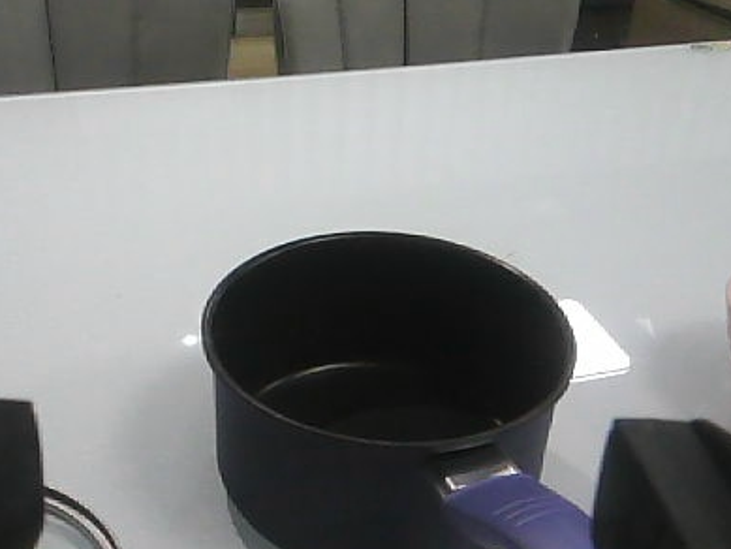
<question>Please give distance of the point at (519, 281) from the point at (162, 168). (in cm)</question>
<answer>38.7</answer>
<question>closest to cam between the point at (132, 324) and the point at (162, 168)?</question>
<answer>point at (132, 324)</answer>
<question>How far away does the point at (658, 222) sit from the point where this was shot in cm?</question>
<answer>71.2</answer>
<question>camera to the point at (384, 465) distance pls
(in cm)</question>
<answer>36.0</answer>
